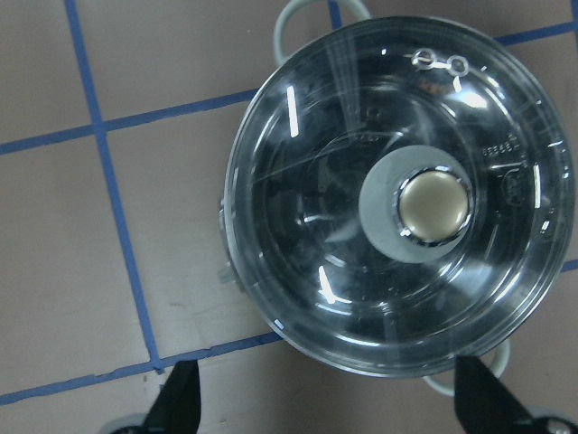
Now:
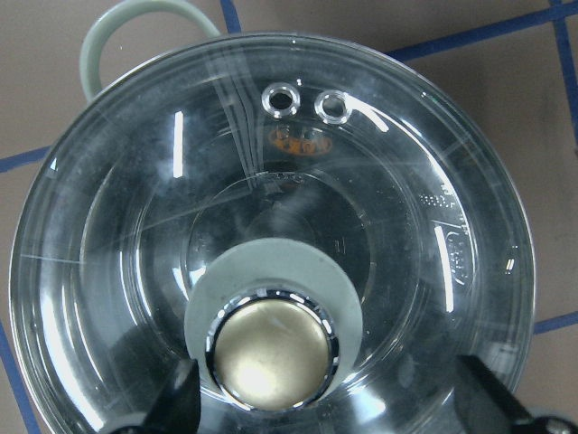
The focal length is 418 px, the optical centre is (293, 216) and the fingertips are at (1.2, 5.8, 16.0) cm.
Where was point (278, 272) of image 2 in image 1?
[423, 161]
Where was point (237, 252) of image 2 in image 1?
[394, 154]
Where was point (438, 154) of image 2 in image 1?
[513, 110]
